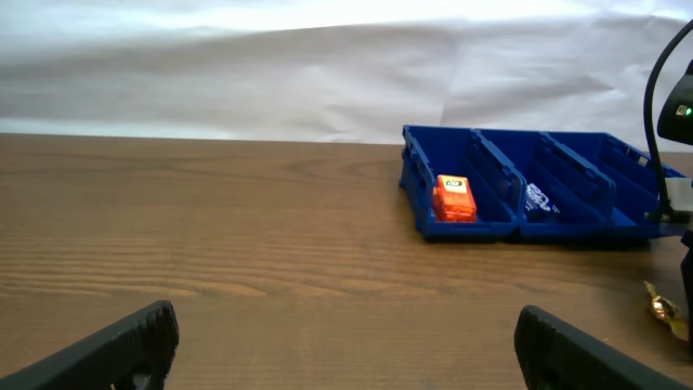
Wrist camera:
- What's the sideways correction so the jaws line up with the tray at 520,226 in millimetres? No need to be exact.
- To line the gripper up with the tray, it needs to move 177 mm right.
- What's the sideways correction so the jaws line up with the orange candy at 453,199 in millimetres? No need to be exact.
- To line the gripper up with the orange candy at 453,199, it needs to move 109 mm right.
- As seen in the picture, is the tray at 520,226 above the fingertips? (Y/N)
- Y.
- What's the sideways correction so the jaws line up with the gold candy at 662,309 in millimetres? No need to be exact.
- To line the gripper up with the gold candy at 662,309, it needs to move 281 mm right.
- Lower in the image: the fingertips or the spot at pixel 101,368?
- In the image, the spot at pixel 101,368 appears lower than the fingertips.
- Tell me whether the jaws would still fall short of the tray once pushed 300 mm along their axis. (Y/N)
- N.
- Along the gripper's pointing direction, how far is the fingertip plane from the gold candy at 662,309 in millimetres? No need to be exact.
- Moving straight along its axis, the tool tip reaches the level of the gold candy at 662,309 after 183 mm.
